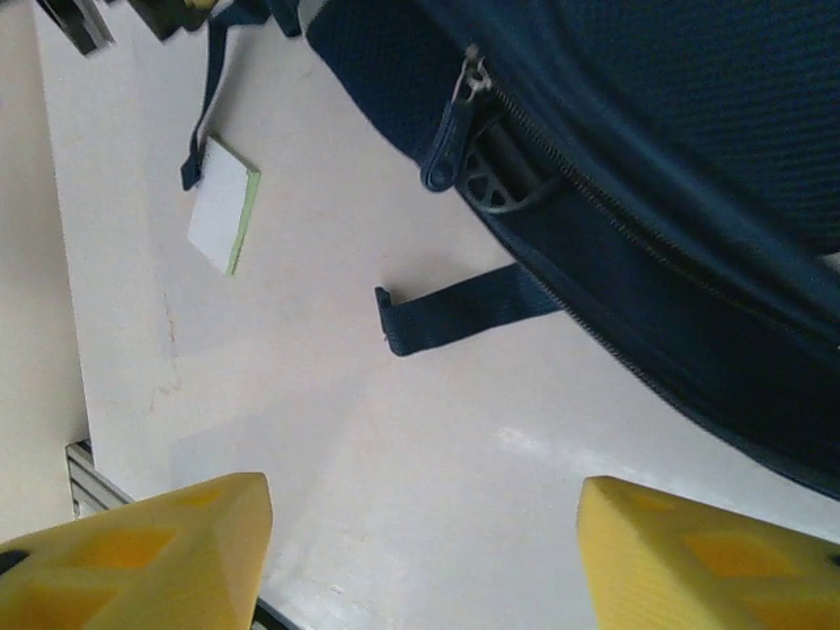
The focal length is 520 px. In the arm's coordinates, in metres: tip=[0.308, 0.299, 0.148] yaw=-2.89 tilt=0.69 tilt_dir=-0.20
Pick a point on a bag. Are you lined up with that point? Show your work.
Bag: at (646, 147)
Going straight down, the gripper lands at: (628, 351)
Offset right in the picture ~ 0.020 m
Offset up in the picture ~ 0.066 m
Picture right, in the arm's axes = (cos(yaw), sin(yaw)) = (cos(-2.89), sin(-2.89)) = (-0.969, -0.249)
Picture up, in the arm's axes = (-sin(yaw), cos(yaw)) = (0.249, -0.969)
Move = offset right * picture right + offset up * picture up = 0.020 * (-0.969, -0.249) + 0.066 * (0.249, -0.969) = (-0.003, -0.069) m
Target = tip + move = (0.308, 0.299) + (-0.003, -0.069) = (0.305, 0.230) m
Distance to move = sqrt((-0.003)**2 + (-0.069)**2) = 0.069 m
Lined up (within 0.02 m)? 0.069 >= 0.02, so no
